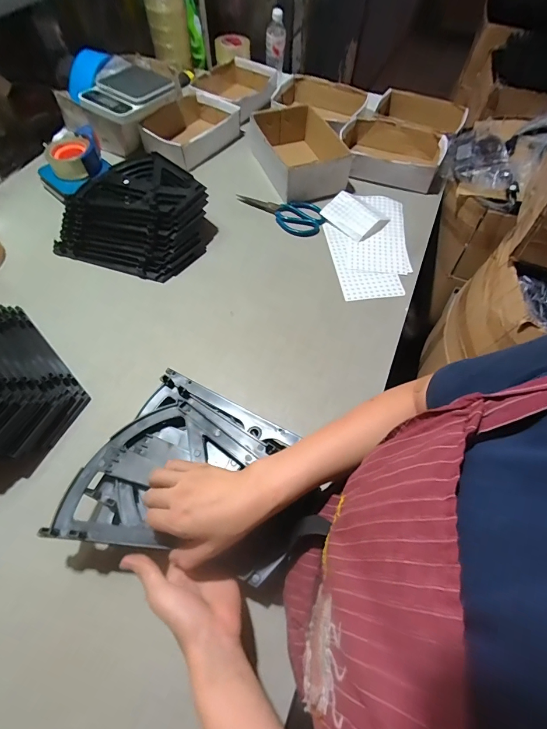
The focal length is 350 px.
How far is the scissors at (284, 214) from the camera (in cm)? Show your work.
Edge pixels: (238, 199), (320, 208)
Actual size parallel to the image plane ≈ 19.5 cm
Apparent size = √((320 − 238)² + (208 − 199)²) = 82 px
Depth = focal length × actual size / apparent size = 350 × 19.5 / 82 = 83.2 cm
